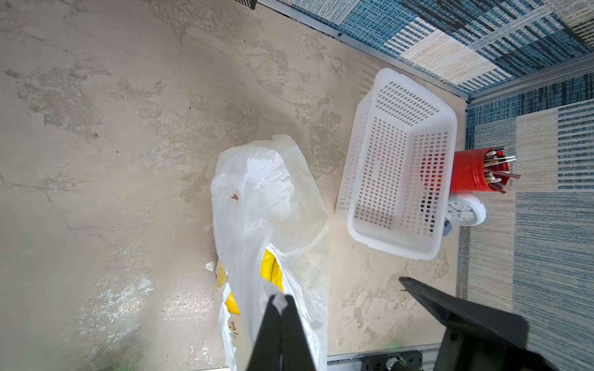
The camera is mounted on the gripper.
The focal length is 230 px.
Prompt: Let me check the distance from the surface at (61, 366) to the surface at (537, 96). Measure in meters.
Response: Around 1.209 m, point to point.

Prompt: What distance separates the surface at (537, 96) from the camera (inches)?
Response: 26.9 in, roughly.

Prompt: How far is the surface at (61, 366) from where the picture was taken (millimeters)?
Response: The depth is 344 mm.

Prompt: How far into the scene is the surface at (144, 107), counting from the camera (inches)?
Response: 15.5 in or so.

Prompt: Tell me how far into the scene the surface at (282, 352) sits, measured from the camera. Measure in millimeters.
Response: Somewhere near 67 mm.

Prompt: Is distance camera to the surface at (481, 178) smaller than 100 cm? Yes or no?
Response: yes

